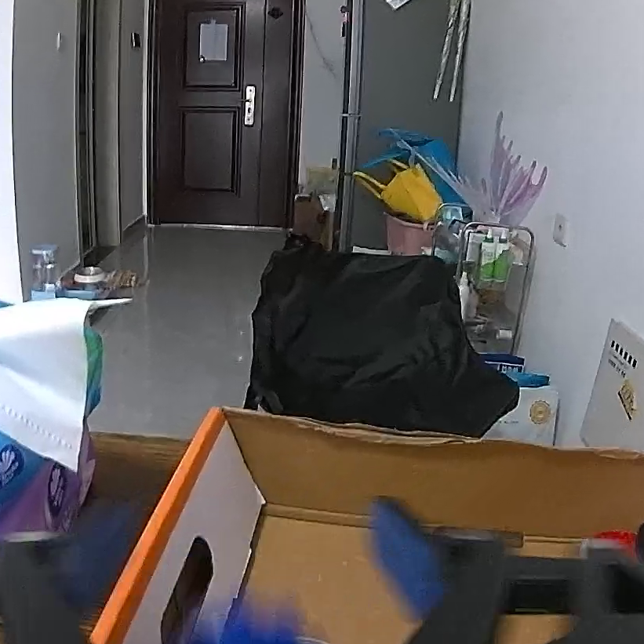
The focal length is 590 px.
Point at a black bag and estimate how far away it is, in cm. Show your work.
Pixel: (365, 343)
Edges: (251, 319), (481, 356)
Apparent span = sqrt((481 - 251)**2 + (356 - 319)**2) = 233 px
Physical span ~ 52.0 cm
Distance = focal length * physical span / apparent span = 590 * 52.0 / 233 = 131.7 cm
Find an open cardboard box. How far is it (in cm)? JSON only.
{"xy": [412, 469], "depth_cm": 31.7}
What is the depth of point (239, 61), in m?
4.011
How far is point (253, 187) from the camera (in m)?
4.405
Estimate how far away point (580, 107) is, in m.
1.357
